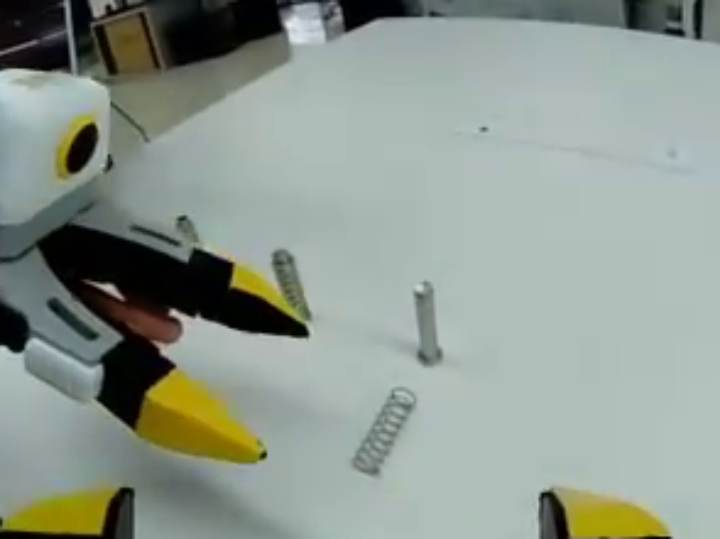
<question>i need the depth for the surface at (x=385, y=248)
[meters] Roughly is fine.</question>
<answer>That's 0.42 meters.</answer>
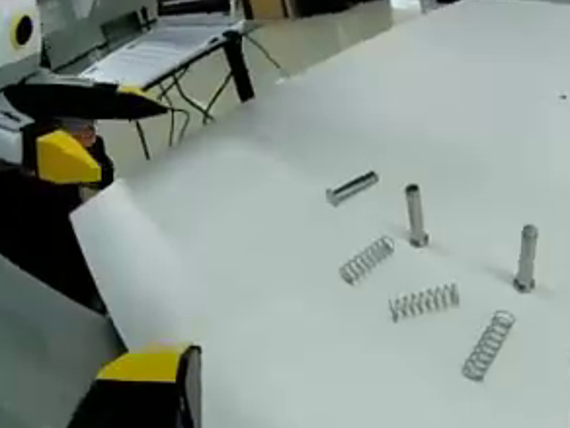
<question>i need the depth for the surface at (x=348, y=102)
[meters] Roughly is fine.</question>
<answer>That's 0.61 meters.</answer>
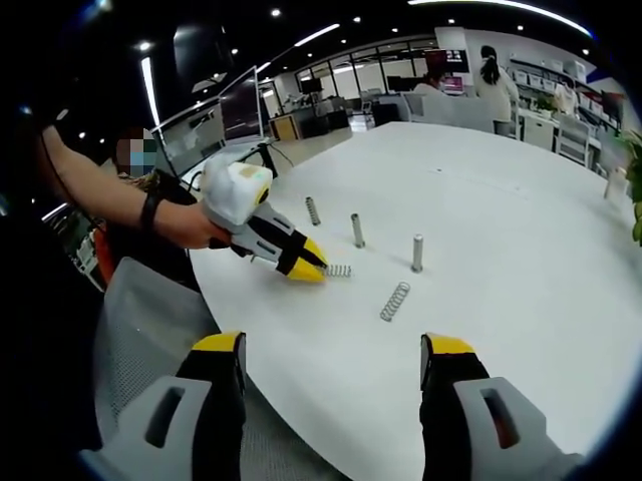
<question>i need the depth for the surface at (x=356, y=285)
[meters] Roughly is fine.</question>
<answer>That's 0.28 meters.</answer>
